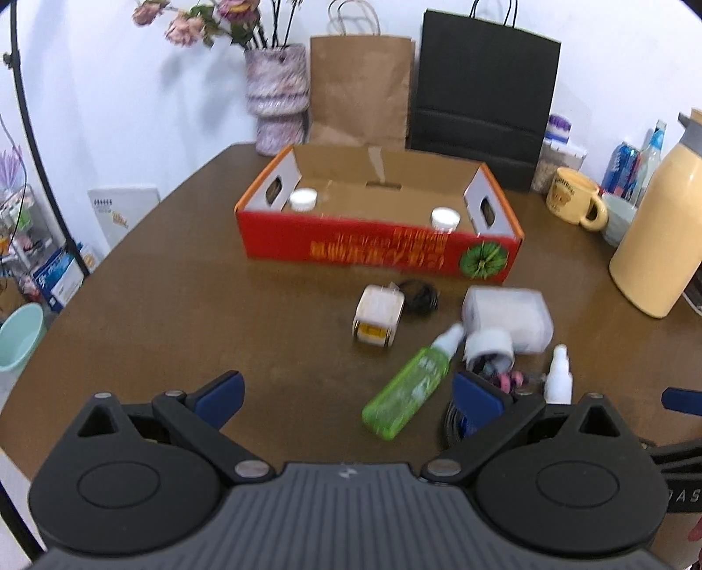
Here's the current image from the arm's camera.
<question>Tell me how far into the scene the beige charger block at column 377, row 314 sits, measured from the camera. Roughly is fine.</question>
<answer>29 centimeters</answer>
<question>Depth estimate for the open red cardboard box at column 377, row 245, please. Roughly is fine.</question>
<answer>36 centimeters</answer>
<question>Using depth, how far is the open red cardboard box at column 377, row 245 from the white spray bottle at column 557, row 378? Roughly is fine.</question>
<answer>24 centimeters</answer>
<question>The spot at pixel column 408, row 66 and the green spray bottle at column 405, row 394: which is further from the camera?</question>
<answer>the spot at pixel column 408, row 66</answer>
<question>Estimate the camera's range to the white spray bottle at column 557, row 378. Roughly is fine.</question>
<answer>26 centimeters</answer>
